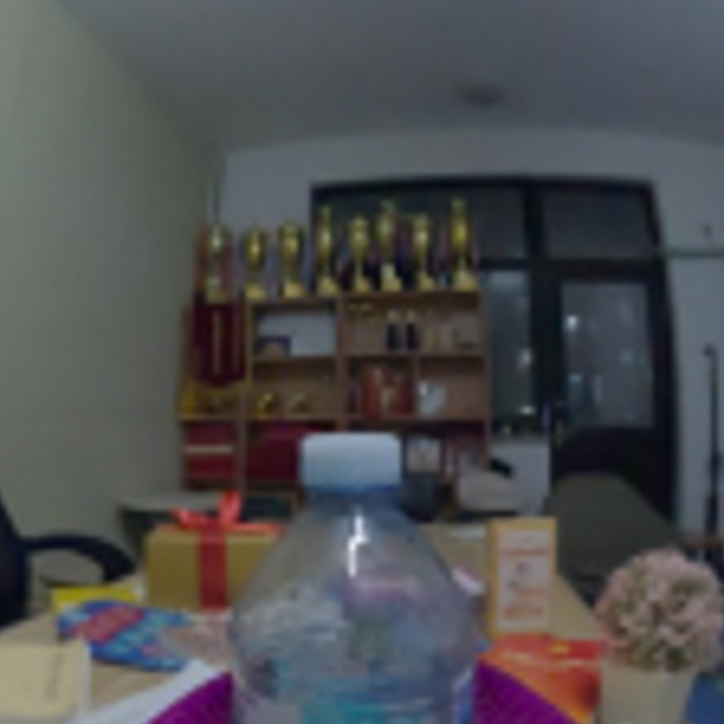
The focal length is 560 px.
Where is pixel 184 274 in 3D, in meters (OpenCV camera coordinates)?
(-1.126, -0.582, 3.472)

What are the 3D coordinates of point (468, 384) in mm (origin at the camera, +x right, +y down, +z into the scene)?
(614, 121, 3222)

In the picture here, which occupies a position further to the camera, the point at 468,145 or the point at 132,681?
the point at 468,145

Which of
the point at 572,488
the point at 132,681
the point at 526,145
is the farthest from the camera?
the point at 526,145

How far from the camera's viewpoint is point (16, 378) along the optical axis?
1981mm

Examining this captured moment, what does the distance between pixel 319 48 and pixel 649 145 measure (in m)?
2.37

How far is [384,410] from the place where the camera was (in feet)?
10.28

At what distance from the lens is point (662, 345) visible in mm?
3323

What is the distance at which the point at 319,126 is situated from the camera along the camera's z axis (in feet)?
11.90

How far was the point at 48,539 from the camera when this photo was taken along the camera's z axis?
145.8 centimetres

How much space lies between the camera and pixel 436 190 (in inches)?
144.41

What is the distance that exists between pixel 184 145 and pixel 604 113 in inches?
108.71

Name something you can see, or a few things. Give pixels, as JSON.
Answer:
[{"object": "clear water bottle", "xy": [352, 694]}]

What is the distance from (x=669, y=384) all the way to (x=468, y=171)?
75.57 inches

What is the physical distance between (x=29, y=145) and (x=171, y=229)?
1.34 meters

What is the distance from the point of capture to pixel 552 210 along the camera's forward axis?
3541mm

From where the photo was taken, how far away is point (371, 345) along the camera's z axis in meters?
3.31

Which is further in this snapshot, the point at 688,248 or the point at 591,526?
the point at 688,248
